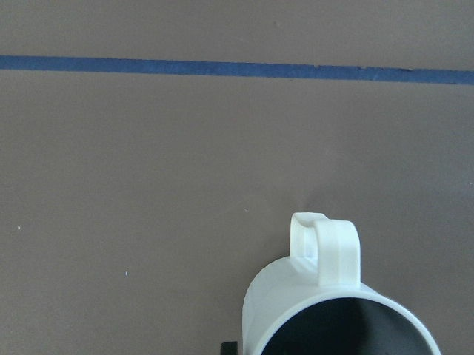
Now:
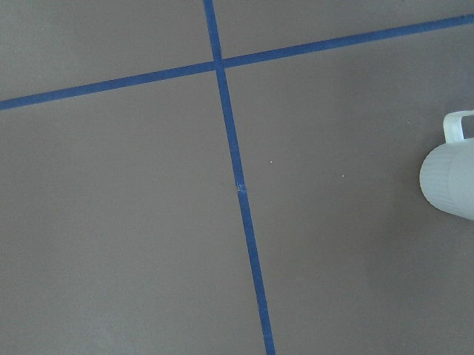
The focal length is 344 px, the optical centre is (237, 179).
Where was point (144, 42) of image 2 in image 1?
out of view
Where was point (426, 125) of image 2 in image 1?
[273, 220]
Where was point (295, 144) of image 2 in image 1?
[62, 208]
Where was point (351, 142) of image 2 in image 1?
[150, 223]
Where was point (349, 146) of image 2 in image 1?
[147, 228]
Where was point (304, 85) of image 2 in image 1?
[97, 120]
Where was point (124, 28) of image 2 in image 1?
out of view
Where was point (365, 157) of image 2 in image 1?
[168, 250]
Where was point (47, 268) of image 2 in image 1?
out of view
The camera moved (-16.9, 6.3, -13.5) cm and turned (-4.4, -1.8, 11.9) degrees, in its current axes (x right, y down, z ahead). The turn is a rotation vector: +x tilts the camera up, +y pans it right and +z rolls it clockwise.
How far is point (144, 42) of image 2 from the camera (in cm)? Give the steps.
Same point in image 1: out of view, so can't triangulate
Estimated depth ≈ 37.1 cm
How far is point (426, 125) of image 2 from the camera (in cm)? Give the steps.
Same point in image 1: (273, 220)
Lens distortion: small
Corrected for the turn = (273, 220) rotated by (4.4, 1.8, -11.9) degrees = (289, 184)
Parallax in x = 289 − 426 = -137 px
Pixels from centre = 289 − 237 = 52 px
Depth = (focal length × move right − pixels from centre × move ahead) ÷ parallax = (344 × (-16.9) − 52 × (-13.5)) ÷ (-137) = (-5813.6 − (-702)) ÷ (-137) = -5111.6 ÷ (-137) = 37.3 cm
